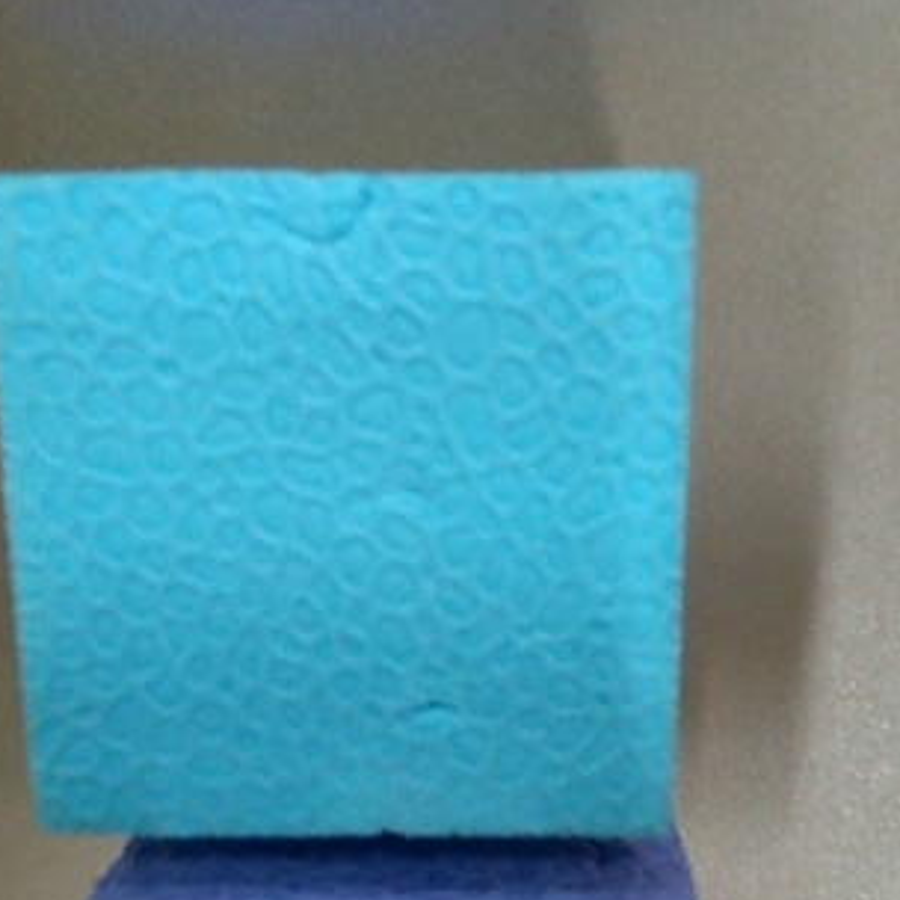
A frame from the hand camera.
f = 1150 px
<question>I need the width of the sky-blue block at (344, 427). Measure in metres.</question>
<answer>0.058 m.</answer>
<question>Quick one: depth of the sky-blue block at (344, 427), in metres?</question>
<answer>0.097 m.</answer>
